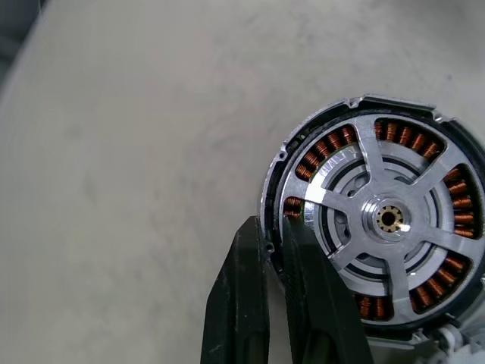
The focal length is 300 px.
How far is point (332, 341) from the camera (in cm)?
5.7
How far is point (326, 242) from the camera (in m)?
0.099
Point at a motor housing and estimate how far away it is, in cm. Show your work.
Pixel: (379, 220)
Edge pixels: (372, 95), (372, 336)
Apparent span = 336 - 95 = 241 px
Real span ~ 8.1 cm
Depth = focal length * real span / apparent span = 300 * 8.1 / 241 = 10.1 cm
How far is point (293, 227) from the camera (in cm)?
8.9
